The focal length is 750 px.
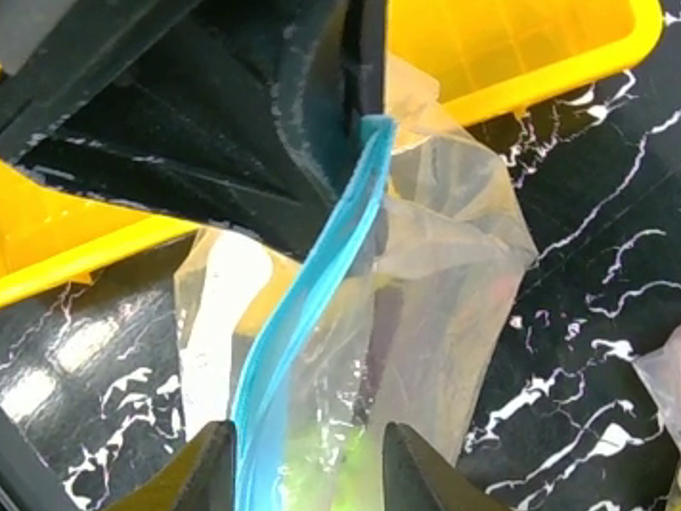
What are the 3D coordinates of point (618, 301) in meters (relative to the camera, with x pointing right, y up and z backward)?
(0.146, -0.025, -0.398)

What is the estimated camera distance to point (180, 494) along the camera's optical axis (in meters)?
0.100

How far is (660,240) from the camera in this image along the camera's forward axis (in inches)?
15.71

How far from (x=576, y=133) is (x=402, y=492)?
33.1 cm

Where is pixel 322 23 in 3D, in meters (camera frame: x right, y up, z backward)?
(-0.002, 0.023, -0.079)

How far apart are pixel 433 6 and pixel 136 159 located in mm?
314

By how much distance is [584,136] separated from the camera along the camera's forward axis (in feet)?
1.339

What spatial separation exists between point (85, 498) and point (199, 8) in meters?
0.387

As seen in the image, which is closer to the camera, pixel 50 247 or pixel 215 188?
pixel 215 188

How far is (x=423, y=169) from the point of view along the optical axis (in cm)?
27.1

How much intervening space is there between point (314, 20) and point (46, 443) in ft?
1.326

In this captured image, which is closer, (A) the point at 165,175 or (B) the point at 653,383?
(A) the point at 165,175

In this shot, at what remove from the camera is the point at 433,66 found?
41.8 cm

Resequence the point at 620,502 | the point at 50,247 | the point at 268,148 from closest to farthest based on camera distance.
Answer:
the point at 268,148 < the point at 620,502 < the point at 50,247

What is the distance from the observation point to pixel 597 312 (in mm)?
399

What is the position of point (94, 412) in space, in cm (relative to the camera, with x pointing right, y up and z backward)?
(-14.2, -9.0, -42.0)

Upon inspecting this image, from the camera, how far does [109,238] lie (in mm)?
365

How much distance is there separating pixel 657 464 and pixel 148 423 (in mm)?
278

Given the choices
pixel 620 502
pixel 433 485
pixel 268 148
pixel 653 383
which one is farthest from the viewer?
pixel 620 502

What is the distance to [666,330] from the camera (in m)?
0.395

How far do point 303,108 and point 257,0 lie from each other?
1.6 cm

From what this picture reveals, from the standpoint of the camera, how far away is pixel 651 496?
0.387m

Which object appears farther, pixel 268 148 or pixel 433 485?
pixel 268 148
